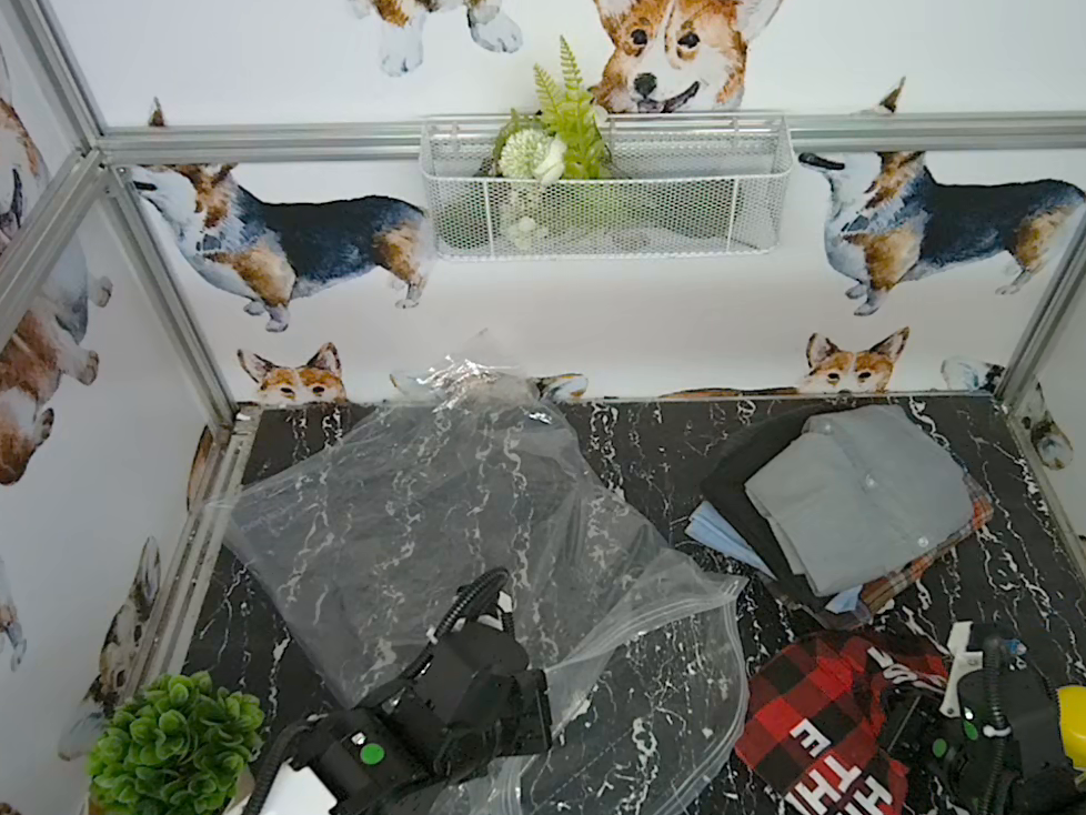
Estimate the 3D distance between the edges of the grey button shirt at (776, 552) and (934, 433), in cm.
27.4
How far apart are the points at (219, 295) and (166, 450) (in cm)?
26.1
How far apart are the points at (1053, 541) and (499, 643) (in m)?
0.821
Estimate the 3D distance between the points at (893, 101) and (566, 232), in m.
0.408
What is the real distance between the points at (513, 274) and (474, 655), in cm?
66.3
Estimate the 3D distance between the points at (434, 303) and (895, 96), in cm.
62.8
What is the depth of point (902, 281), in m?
1.135
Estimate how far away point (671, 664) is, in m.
0.968
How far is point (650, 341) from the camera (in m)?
1.197
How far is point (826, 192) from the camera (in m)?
1.031
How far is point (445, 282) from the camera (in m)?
1.125
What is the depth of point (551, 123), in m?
0.833
